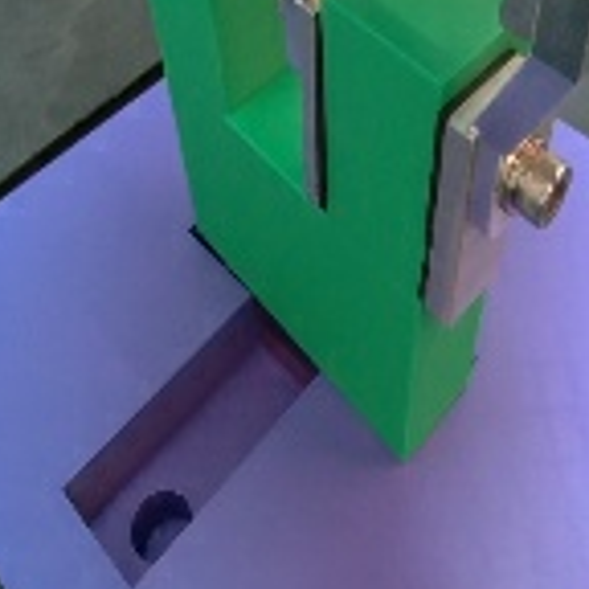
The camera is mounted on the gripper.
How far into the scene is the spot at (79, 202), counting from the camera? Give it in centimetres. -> 25.1
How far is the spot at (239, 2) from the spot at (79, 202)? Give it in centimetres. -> 11.2
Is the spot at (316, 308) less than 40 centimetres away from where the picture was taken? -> Yes
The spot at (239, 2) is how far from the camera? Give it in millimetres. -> 166
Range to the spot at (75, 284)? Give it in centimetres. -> 23.0
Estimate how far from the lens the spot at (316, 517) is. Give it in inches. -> 7.0
